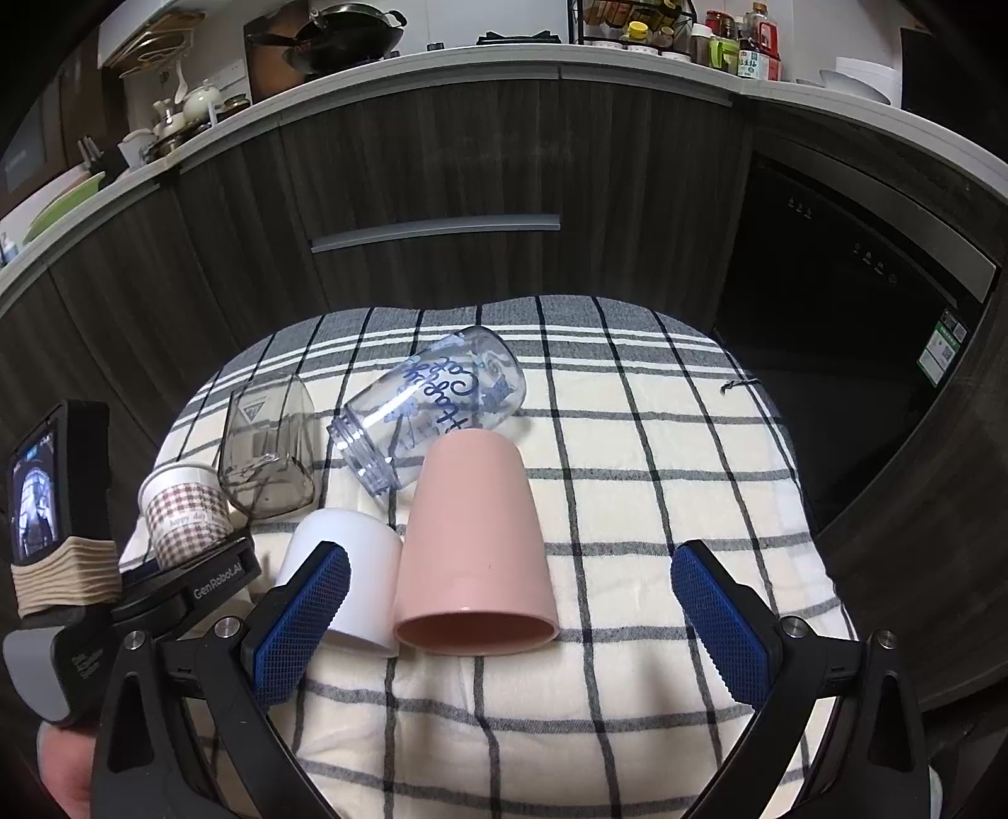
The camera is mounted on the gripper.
Keeping the paper cup at column 183, row 504 where it is, which way must the white cup at column 362, row 624 be moved to reach it, right or left?
Answer: left
To be at the pink cup at column 474, row 589, must the cloth at column 642, row 456 go farther from the camera or closer to it?
Answer: closer
Is the pink cup at column 474, row 589 narrow enough for a parallel gripper with a 1 inch stroke? (yes/no)
Answer: no
Is the white cup at column 362, row 624 farther from or closer to the camera than the cloth at column 642, row 456? State which.
Answer: closer
Horizontal position check: is the cloth at column 642, row 456 right or left of the pink cup at column 474, row 589 in the image?
Answer: right
To get the white cup at column 362, row 624 onto the cloth at column 642, row 456, is the required image direction down or up?
Answer: up
To reach the cloth at column 642, row 456 in this image, which way should the pink cup at column 474, row 589 go vertically?
Answer: up
